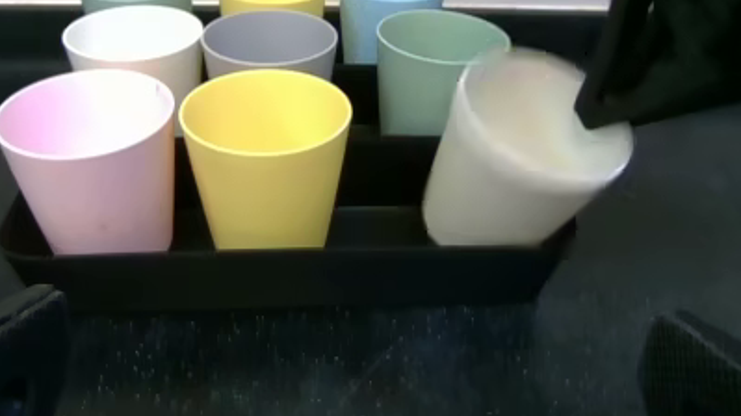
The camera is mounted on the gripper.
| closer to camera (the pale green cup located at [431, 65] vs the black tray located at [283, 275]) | black tray |
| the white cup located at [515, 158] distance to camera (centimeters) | 24.6 |
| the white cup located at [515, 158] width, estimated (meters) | 0.071 |
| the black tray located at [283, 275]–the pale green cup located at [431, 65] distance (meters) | 0.143 |
